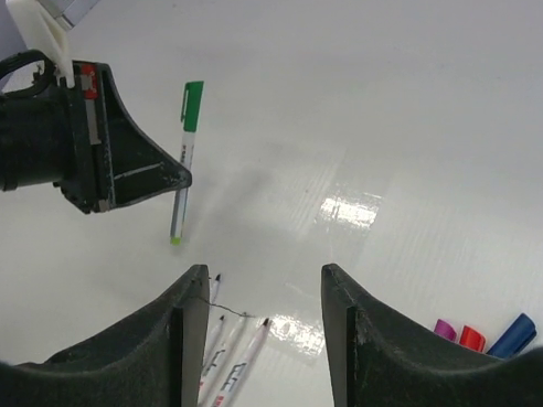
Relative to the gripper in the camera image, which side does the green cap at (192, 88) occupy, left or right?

left

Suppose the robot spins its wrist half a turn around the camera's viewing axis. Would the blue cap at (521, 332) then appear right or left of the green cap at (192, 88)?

left

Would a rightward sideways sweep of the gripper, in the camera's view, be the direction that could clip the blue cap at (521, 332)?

yes

